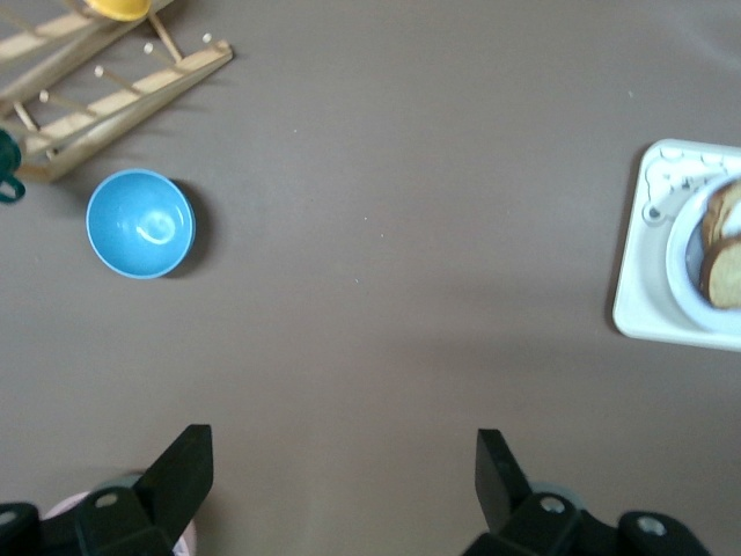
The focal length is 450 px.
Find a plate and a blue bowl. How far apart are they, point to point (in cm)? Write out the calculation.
Plate: at (686, 254), depth ≈ 61.0 cm
Blue bowl: at (140, 220), depth ≈ 59.4 cm
Gap in the image plane ≈ 74.0 cm
Depth gap = 61.0 − 59.4 = 1.6 cm
Straight-line distance = √(gap in the image plane² + depth gap²) = √(74.0² + 1.6²) = 74.0 cm
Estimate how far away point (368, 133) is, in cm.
59.8
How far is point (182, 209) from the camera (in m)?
0.58
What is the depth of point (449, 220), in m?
0.61
